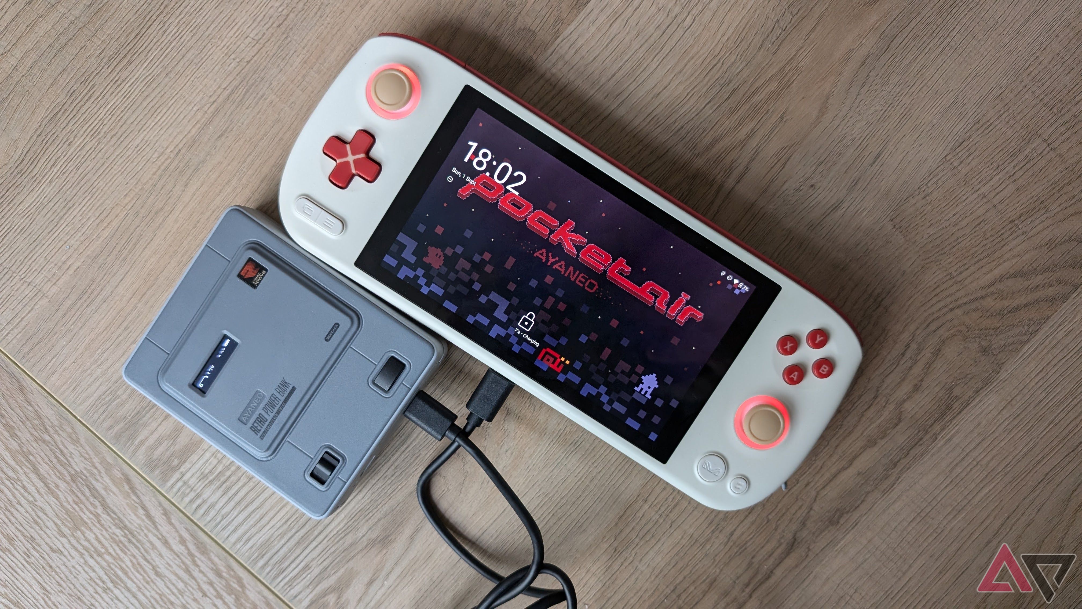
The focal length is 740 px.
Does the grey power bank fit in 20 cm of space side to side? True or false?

True.

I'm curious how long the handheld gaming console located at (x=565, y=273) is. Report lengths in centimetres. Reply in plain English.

I'd guess 22.1 cm.

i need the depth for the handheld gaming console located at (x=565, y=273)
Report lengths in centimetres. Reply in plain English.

Approximately 27.6 cm.

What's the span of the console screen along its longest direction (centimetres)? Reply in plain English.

Probably 13.7 cm.

